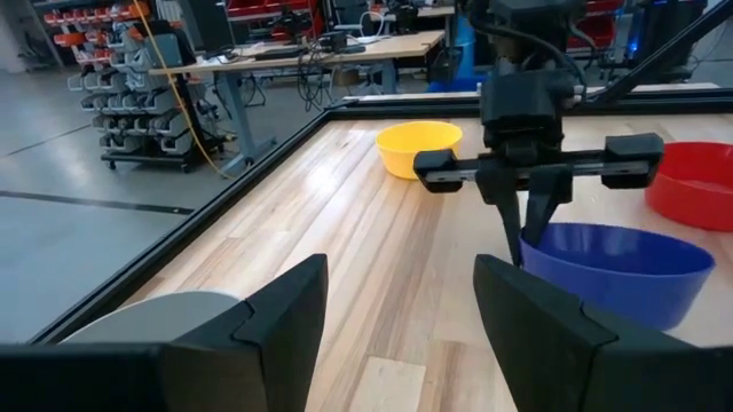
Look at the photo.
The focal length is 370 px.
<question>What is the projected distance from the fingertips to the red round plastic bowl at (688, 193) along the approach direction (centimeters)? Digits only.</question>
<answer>22.7</answer>
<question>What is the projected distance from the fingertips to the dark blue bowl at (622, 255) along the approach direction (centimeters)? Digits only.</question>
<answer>14.3</answer>
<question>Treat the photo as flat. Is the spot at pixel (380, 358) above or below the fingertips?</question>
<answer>below</answer>
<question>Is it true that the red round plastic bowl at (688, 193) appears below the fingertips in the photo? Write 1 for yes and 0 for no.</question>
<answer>0</answer>
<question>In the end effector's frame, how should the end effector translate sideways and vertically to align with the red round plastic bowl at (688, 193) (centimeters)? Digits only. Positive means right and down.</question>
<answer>(28.3, 4.7)</answer>
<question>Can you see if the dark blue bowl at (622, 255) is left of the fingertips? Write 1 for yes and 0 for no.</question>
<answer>0</answer>
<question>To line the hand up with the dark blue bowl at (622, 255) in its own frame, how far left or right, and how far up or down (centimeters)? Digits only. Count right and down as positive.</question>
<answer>(17.3, 6.7)</answer>
